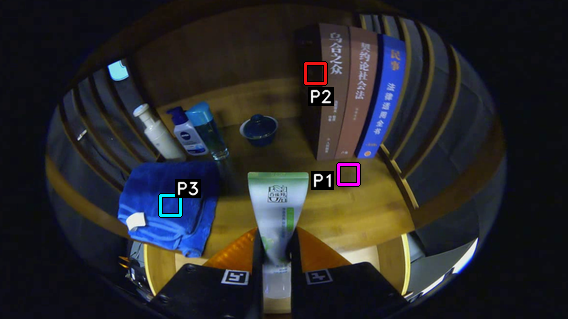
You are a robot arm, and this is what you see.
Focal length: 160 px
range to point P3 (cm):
17.7
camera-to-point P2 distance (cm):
19.3
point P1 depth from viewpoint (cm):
27.4
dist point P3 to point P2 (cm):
30.0
